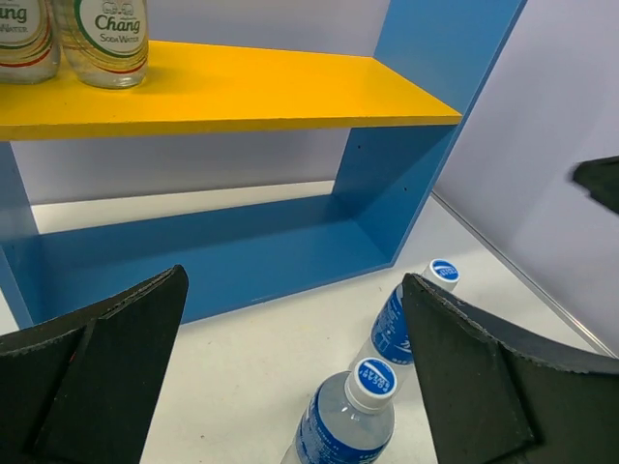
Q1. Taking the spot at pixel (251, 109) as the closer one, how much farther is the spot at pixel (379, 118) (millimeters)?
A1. Approx. 57 mm.

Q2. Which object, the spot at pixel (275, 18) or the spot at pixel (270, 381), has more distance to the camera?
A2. The spot at pixel (275, 18).

